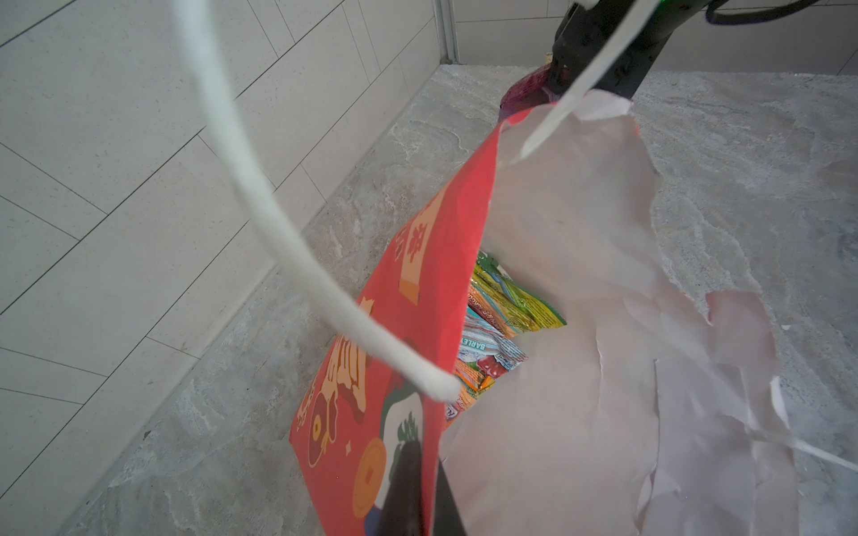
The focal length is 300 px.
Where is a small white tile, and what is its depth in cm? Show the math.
Position in the image: (156, 367)
Edges: (71, 420), (115, 459)
Size in the image = √((115 − 71)² + (459 − 420)²) = 59 px
True size ≈ 8.0 cm
Distance = focal length × true size / size in the image = 300 × 8.0 / 59 = 40.7 cm
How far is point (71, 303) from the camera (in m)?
0.345
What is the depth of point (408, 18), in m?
0.624
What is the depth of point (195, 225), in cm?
42.6
